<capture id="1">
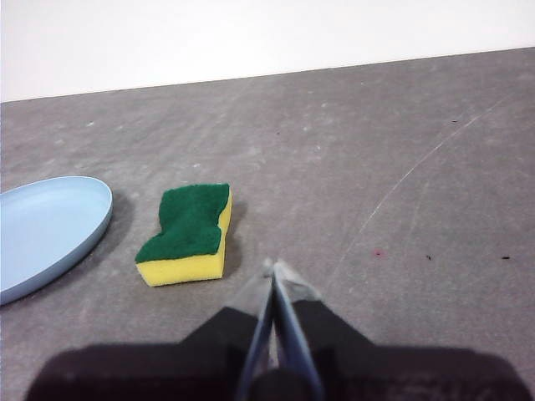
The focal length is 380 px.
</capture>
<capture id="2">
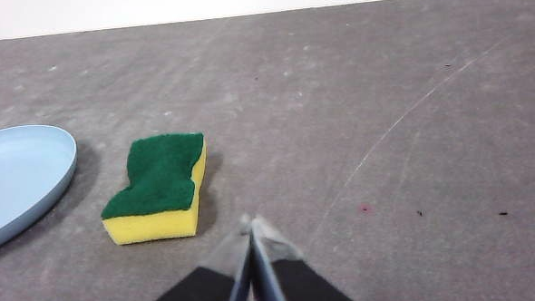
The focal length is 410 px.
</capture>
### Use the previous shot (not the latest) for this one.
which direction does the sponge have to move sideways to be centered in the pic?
right

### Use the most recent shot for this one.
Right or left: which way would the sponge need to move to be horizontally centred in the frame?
right

